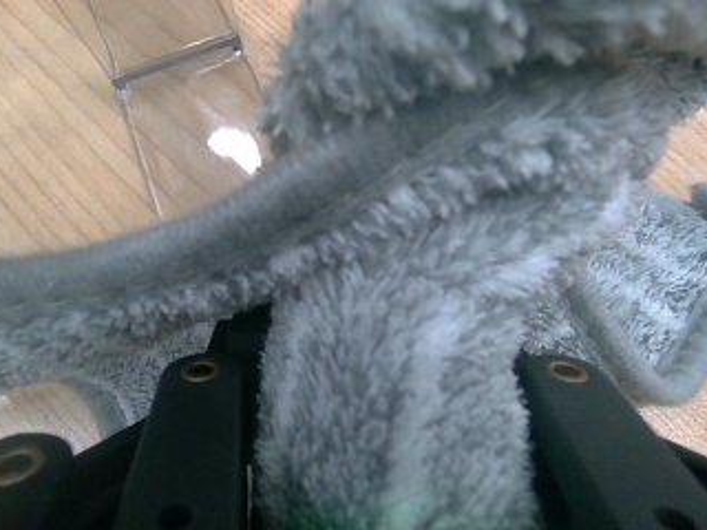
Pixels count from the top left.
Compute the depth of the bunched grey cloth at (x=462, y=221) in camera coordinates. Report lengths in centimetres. approx. 7.5 cm
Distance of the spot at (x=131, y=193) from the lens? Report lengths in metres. approx. 0.135 m
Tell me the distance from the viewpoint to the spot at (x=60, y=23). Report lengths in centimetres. approx. 15.2 cm
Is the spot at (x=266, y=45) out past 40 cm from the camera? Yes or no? no
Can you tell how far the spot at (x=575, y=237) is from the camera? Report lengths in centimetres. approx. 7.8 cm
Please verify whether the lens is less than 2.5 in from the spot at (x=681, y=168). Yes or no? no
